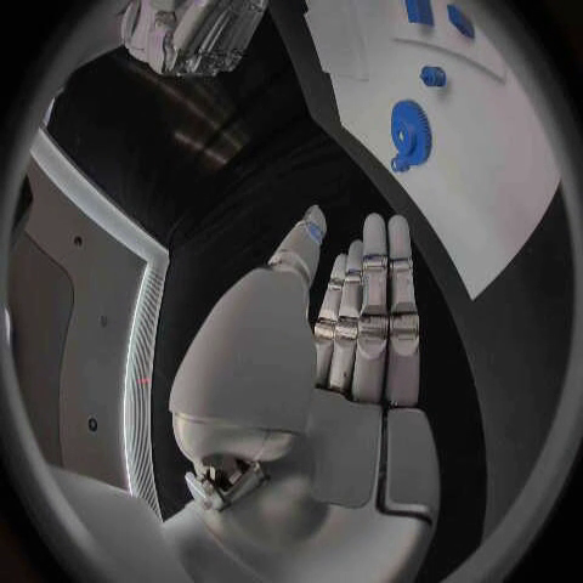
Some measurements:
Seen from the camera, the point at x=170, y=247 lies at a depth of 131.0 centimeters.
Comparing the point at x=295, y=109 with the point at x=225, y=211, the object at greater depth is the point at x=225, y=211.
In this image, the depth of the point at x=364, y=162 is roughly 29.8 centimeters.
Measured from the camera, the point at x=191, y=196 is 104.3 centimeters away.
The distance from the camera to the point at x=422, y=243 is 22.8 centimeters.
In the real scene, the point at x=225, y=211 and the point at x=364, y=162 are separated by 95.3 centimeters, point to point.
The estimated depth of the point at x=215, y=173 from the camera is 96.7 centimeters.
